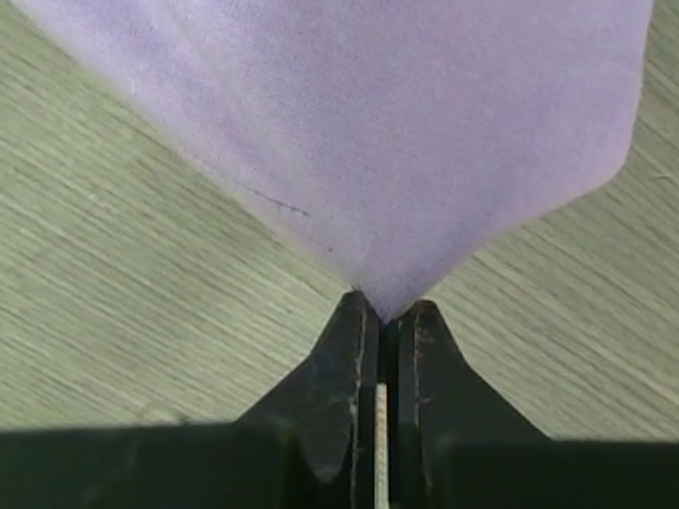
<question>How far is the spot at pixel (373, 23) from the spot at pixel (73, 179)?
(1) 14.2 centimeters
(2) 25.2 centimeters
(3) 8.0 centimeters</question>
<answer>(3)</answer>
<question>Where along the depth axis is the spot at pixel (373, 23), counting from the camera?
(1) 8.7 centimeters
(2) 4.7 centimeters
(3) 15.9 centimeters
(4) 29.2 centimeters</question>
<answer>(3)</answer>
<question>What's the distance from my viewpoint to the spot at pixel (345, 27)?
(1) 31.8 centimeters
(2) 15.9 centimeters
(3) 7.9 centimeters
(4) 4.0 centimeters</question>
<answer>(2)</answer>
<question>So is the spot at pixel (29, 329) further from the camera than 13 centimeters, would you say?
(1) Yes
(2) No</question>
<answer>(1)</answer>
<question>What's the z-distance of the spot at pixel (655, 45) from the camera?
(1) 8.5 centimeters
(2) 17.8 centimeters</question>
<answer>(2)</answer>
